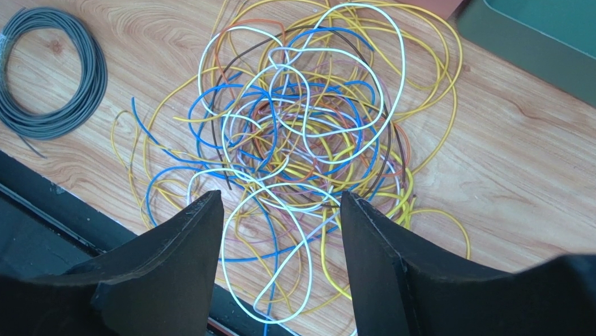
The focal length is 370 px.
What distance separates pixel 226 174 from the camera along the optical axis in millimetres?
311

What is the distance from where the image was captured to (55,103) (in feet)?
1.098

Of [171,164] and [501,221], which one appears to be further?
[171,164]

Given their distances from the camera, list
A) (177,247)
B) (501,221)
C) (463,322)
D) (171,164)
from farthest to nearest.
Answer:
(171,164) > (501,221) > (177,247) > (463,322)

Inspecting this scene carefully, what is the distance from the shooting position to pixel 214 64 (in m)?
0.319

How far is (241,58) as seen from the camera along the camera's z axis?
1.040ft

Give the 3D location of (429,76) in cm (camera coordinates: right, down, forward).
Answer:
(10.7, -7.5, 30.0)

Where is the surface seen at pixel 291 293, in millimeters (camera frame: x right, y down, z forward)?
(-6, 106, 312)

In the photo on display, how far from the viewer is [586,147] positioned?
289 mm

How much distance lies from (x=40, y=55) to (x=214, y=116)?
0.632 feet

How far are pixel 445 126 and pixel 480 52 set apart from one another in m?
0.065

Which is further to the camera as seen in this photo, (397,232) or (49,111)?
(49,111)

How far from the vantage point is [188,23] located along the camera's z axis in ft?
1.054

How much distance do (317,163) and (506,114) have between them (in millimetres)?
155

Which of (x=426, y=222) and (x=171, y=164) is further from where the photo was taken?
(x=171, y=164)

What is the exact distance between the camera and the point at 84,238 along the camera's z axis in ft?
1.135

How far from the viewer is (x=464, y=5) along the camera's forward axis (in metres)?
0.293

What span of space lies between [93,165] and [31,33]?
14.5 centimetres

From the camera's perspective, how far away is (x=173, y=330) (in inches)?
3.30

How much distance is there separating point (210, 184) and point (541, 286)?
299mm

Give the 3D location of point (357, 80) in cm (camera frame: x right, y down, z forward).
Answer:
(4.7, -6.9, 29.0)

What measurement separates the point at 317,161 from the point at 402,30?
0.129 metres

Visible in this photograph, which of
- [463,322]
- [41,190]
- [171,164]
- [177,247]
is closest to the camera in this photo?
[463,322]
